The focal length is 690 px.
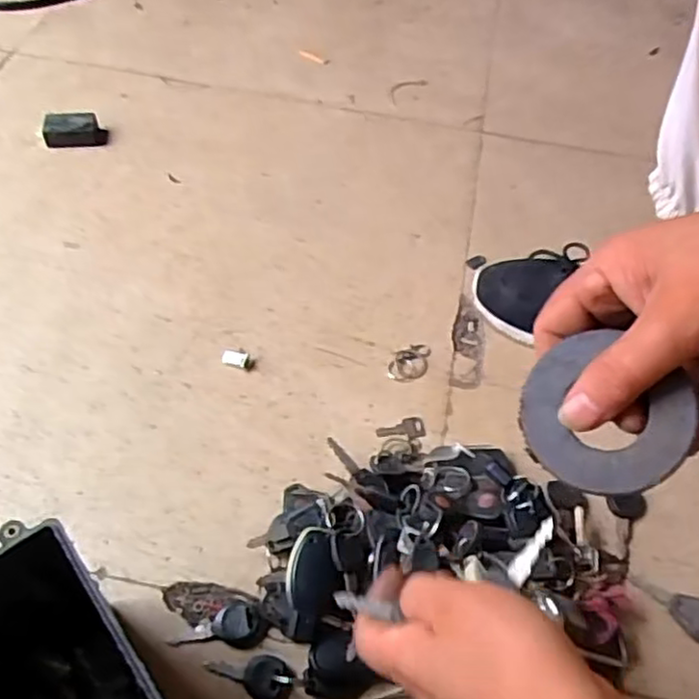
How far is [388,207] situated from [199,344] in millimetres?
262

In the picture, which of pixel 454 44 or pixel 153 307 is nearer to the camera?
pixel 153 307

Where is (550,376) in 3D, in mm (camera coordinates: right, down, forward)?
(84, 11, 286)

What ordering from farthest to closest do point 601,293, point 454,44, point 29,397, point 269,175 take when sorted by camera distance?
point 454,44 → point 269,175 → point 29,397 → point 601,293

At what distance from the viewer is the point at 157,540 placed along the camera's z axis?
0.508 meters

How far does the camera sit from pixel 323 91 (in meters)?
0.851

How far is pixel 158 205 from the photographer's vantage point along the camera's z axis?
71.9 centimetres

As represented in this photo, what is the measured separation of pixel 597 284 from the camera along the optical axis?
0.284 meters

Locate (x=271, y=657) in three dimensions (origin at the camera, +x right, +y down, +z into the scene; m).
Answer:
(-0.052, 0.205, 0.458)

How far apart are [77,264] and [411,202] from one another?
1.146 feet

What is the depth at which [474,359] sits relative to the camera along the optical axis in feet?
2.054

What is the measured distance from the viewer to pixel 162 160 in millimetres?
760

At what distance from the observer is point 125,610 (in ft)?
1.572

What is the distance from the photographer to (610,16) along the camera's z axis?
1.016m

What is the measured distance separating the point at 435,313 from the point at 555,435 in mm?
384

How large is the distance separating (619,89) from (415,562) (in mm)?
730

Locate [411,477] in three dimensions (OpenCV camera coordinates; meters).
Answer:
(0.049, 0.100, 0.540)

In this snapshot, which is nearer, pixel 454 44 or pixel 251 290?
pixel 251 290

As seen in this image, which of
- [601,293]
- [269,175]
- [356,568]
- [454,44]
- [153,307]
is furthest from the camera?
[454,44]

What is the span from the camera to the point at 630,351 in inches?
10.24

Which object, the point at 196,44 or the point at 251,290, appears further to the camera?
the point at 196,44

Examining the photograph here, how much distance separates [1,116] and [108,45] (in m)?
0.181

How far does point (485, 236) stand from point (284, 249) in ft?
0.700
